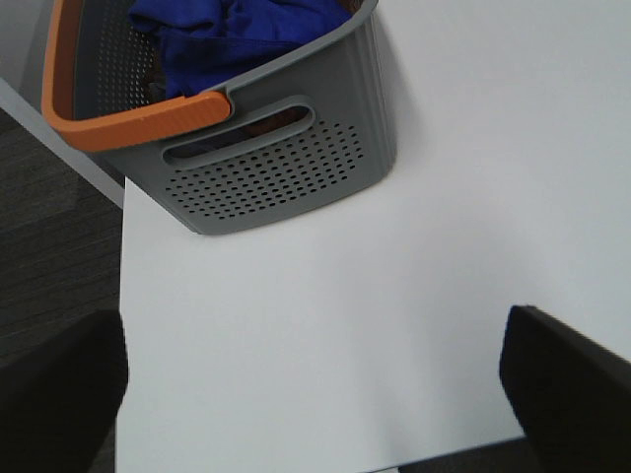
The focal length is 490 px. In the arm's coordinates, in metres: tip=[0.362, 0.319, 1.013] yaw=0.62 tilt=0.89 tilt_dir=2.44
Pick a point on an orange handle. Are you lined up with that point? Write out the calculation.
Orange handle: at (129, 123)
Where the gripper would land, going straight down: (416, 434)
Error right in the image ≈ -0.158 m
Error up in the image ≈ 0.182 m
Image right, in the arm's axes = (cos(yaw), sin(yaw)) = (cos(0.62), sin(0.62)) = (0.814, 0.581)
Image up, in the arm's axes = (-sin(yaw), cos(yaw)) = (-0.581, 0.814)
Move = error right * image right + error up * image up = -0.158 * (0.814, 0.581) + 0.182 * (-0.581, 0.814) = (-0.234, 0.056) m
Goal = tip + move = (0.362, 0.319) + (-0.234, 0.056) = (0.128, 0.375) m
Distance to move = sqrt((-0.234)^2 + 0.056^2) = 0.241 m
Lined up (within 0.02 m)? 0.241 >= 0.02, so no
